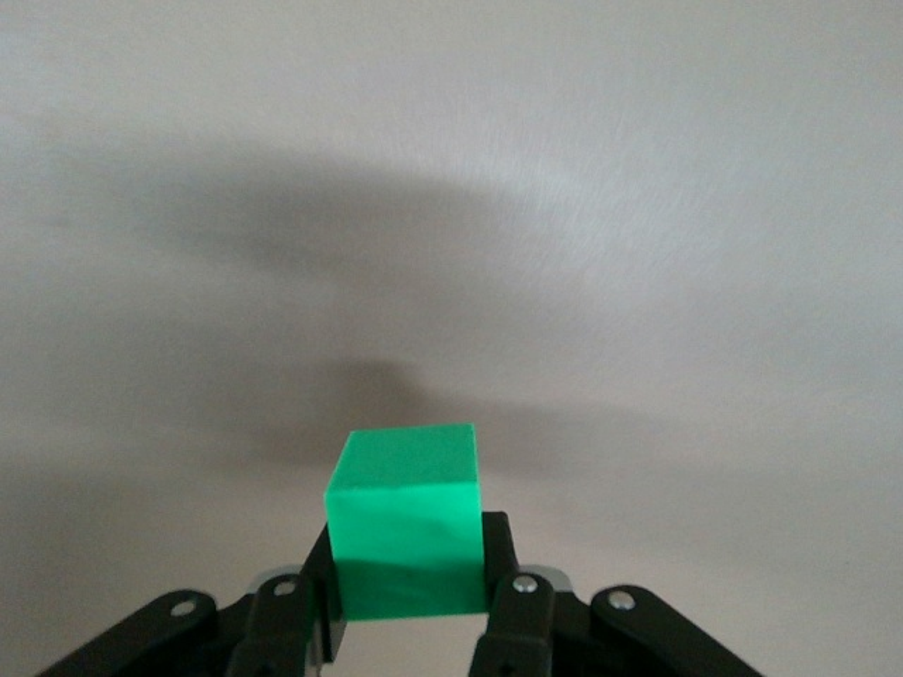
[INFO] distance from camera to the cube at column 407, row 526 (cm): 12
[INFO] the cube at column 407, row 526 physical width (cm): 3
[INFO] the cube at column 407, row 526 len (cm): 5
